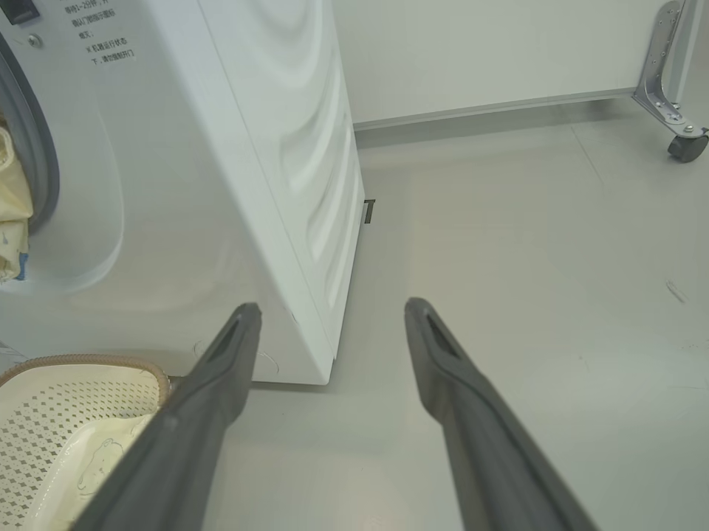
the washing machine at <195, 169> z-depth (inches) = 9
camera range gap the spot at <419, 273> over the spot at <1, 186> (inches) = 13
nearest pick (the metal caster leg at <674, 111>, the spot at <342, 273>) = spot at <342, 273>
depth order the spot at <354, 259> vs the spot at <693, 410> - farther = spot at <354, 259>
